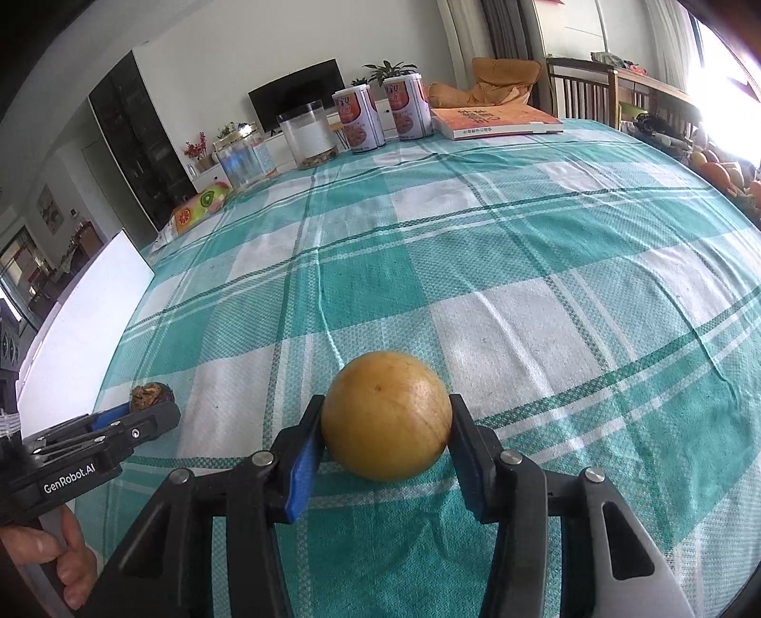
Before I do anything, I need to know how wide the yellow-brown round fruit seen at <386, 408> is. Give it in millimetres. roughly 43 millimetres
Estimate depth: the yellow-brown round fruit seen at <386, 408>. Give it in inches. roughly 3.3 inches
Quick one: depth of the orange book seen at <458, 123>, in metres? roughly 0.371 metres
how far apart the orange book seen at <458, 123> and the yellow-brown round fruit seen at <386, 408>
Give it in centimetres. roughly 46.4 centimetres
